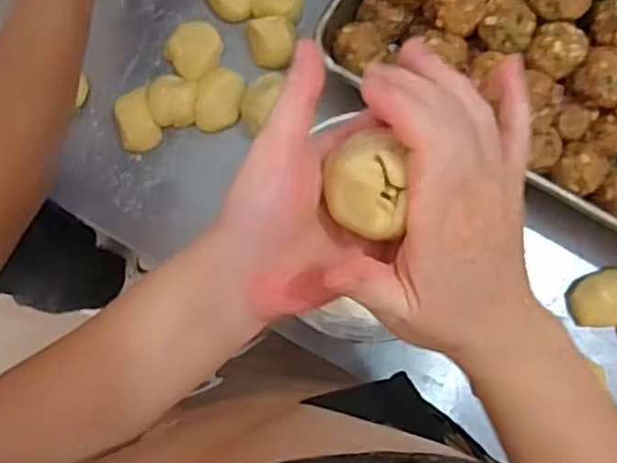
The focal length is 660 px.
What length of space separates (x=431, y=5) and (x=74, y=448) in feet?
1.433

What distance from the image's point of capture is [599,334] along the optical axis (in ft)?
2.006

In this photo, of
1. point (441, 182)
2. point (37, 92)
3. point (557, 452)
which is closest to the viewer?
point (441, 182)

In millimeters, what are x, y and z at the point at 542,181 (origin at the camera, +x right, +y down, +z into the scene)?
(188, -40, 561)

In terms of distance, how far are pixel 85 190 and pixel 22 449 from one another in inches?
13.97

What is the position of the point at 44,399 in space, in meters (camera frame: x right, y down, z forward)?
(-0.137, 0.087, 0.326)

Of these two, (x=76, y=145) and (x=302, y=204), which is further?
(x=76, y=145)

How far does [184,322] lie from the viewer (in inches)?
12.68

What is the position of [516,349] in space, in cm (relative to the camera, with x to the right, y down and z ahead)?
(10.3, 5.9, 33.8)

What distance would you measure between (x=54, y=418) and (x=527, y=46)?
1.493 feet

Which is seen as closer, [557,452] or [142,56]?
[557,452]

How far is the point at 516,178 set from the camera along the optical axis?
343mm

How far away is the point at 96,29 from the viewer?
63.1 centimetres

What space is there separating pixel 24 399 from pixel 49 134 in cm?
16.5

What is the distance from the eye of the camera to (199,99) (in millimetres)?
615

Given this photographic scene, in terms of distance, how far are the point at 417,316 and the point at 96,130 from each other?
42.7cm

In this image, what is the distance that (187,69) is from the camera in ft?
2.028

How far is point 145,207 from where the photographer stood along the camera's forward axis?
624mm

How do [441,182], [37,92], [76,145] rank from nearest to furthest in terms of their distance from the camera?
[441,182], [37,92], [76,145]

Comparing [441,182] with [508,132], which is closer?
[441,182]

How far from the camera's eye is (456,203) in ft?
1.002

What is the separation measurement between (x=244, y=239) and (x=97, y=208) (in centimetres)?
35.7

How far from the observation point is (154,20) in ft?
2.106
